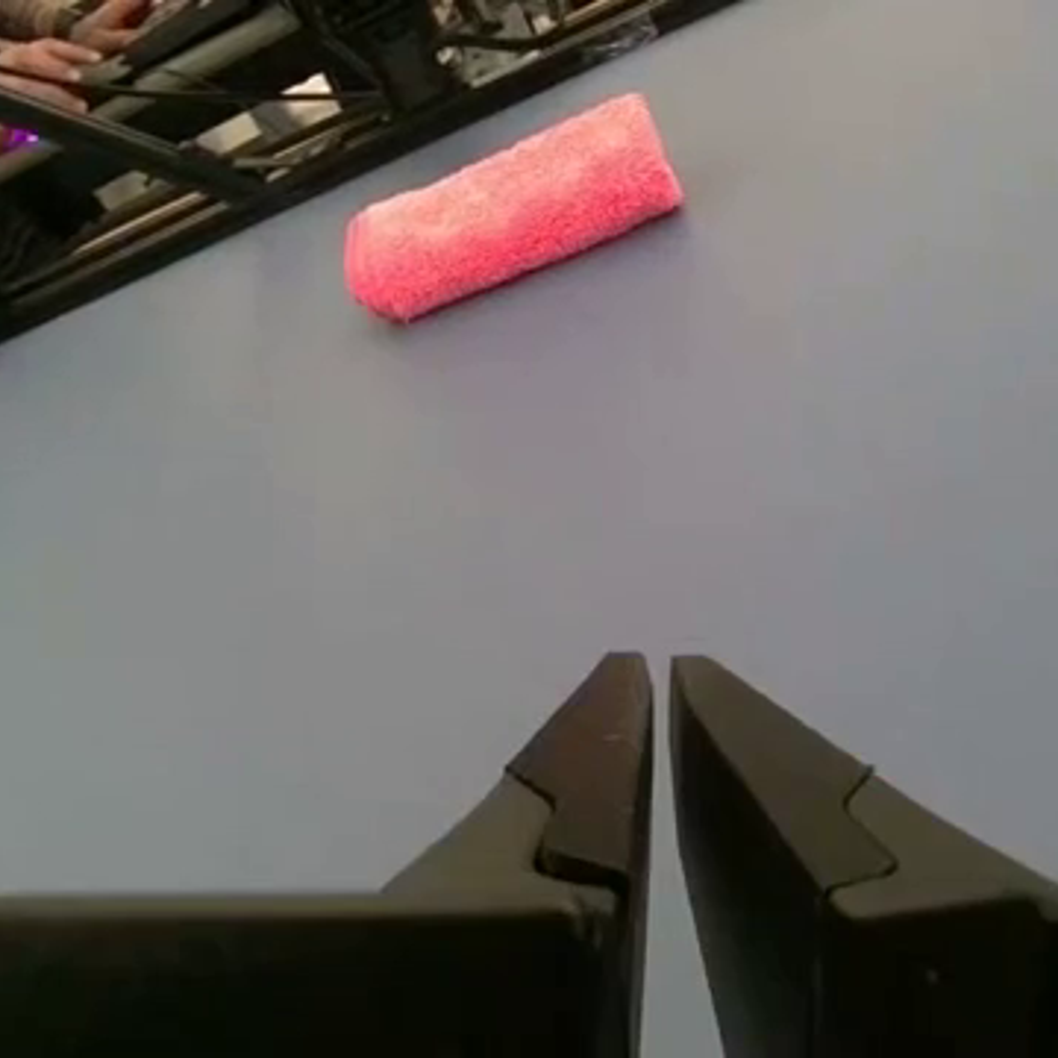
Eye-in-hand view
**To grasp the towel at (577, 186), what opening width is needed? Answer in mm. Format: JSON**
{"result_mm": 57}

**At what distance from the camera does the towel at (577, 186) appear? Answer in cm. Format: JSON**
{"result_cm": 45.4}

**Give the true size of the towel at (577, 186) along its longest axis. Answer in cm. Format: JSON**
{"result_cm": 16.8}

